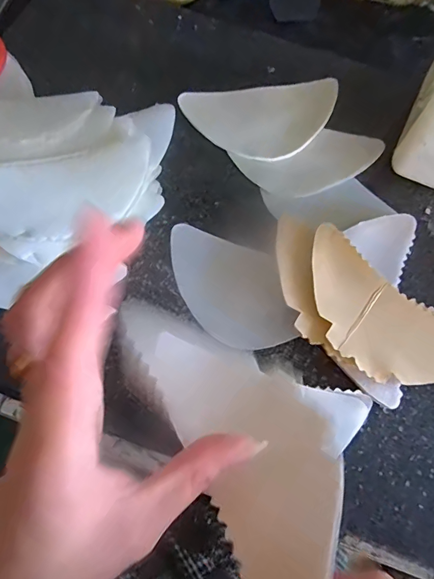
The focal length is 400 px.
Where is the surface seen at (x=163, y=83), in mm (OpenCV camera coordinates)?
(-51, -195, 377)

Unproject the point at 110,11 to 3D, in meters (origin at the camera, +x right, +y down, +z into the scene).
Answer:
(-0.113, -0.295, 0.423)

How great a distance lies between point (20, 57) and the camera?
38.0 centimetres

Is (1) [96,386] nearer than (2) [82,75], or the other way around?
(1) [96,386]

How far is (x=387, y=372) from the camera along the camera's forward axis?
0.886 ft

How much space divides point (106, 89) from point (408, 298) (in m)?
0.322

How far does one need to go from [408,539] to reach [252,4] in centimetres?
52.3

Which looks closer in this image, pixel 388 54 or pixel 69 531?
pixel 69 531

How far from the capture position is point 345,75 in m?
0.410

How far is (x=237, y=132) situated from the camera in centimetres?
35.5

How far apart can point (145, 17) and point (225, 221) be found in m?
0.266

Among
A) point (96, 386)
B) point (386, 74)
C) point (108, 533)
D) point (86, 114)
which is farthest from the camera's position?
point (386, 74)

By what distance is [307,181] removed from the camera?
0.337m

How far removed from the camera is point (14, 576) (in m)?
0.137

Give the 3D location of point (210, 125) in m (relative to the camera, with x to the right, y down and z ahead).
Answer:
(-0.006, -0.147, 0.356)

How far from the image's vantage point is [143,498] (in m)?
0.148

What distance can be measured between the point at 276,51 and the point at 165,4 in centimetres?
13.6

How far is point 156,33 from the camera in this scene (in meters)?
0.410

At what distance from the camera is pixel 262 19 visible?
1.440 ft

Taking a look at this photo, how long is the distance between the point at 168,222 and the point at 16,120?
143mm

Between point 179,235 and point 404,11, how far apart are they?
1.320 ft

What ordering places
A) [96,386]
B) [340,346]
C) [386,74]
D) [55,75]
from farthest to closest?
[386,74]
[55,75]
[340,346]
[96,386]

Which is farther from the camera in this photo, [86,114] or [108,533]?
[86,114]
